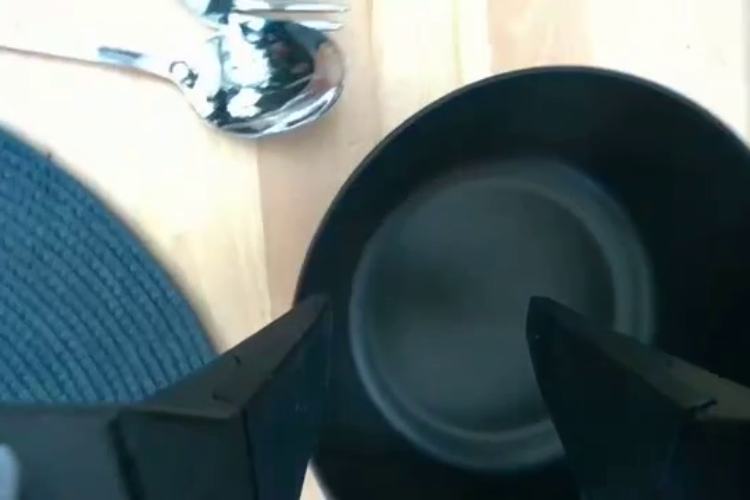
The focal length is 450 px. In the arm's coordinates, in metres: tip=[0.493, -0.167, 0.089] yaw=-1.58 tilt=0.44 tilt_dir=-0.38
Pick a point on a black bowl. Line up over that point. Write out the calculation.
Black bowl: at (552, 264)
Where the gripper would land: (374, 299)
Offset right in the image ≈ 0.081 m
Offset up in the image ≈ 0.016 m
Image right, in the arm's axes = (cos(yaw), sin(yaw)) = (cos(-1.58), sin(-1.58)) = (-0.009, -1.000)
Image up, in the arm's axes = (-sin(yaw), cos(yaw)) = (1.000, -0.009)
Move = offset right · image right + offset up · image up = 0.081 · (-0.009, -1.000) + 0.016 · (1.000, -0.009) = (0.015, -0.081) m
Target = tip + move = (0.493, -0.167) + (0.015, -0.081) = (0.508, -0.248) m
Distance to move = √(0.015² + (-0.081)²) = 0.082 m
Lined up before the move (within 0.02 m)? 0.082 ≥ 0.02, so no
